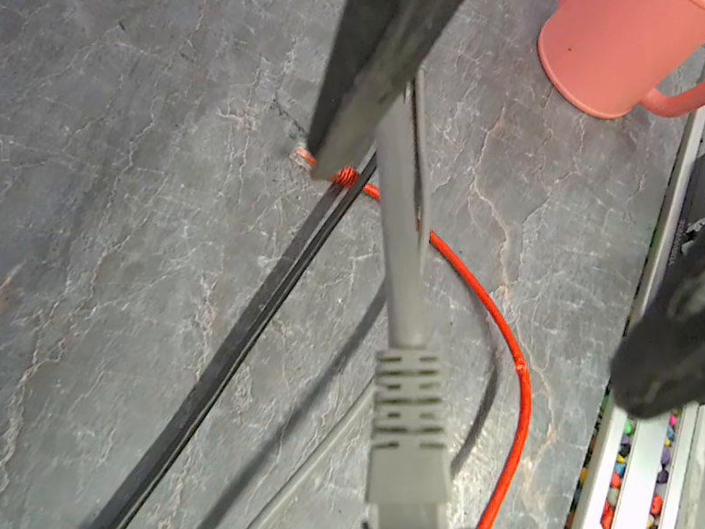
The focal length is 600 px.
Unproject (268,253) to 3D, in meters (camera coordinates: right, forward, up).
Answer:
(-0.044, 0.331, 0.006)

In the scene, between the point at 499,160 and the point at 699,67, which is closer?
the point at 499,160

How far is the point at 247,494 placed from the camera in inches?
11.30

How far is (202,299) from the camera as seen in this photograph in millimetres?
311

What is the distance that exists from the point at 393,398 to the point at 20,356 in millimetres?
238

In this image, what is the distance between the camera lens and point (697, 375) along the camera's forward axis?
0.07m

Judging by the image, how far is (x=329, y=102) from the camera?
0.08m

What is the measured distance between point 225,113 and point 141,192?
6.7 centimetres

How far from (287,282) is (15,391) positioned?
0.410 feet

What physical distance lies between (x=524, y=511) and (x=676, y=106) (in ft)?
1.00

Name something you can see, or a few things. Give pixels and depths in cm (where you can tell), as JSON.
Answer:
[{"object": "black cable", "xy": [199, 397]}, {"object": "red cable", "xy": [524, 391]}, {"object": "plug", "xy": [407, 444], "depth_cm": 9.3}, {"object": "pink watering can", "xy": [643, 10], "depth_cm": 37.0}]

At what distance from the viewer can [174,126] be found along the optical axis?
1.114 feet

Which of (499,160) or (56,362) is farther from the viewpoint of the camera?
(499,160)

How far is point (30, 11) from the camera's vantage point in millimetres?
336

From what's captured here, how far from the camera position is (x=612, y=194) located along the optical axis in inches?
16.81

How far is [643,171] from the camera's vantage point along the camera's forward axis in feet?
1.47

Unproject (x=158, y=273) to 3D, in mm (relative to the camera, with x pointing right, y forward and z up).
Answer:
(-95, 309, -3)

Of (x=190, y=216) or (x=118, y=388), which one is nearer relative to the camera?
(x=118, y=388)
